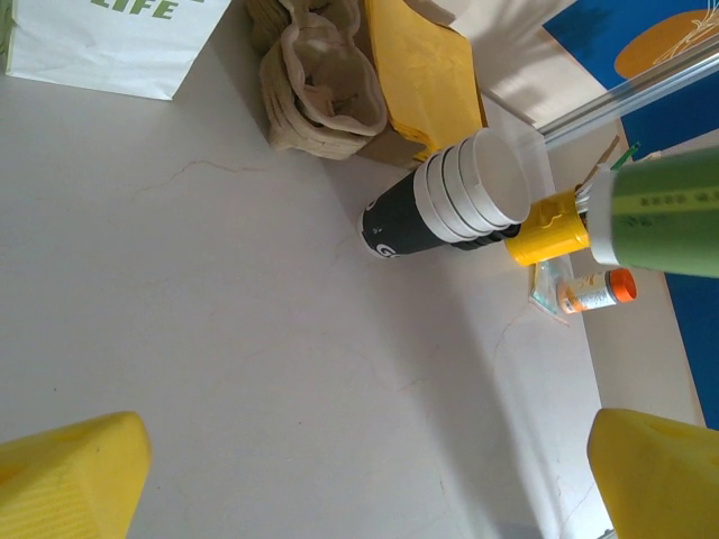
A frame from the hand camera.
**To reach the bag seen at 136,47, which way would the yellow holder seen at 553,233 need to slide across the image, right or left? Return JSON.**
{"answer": "left"}

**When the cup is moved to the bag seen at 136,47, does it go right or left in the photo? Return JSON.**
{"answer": "left"}

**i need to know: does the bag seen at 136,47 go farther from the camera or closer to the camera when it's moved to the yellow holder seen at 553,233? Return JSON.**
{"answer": "farther"}

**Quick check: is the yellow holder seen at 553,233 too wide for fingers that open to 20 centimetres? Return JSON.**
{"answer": false}

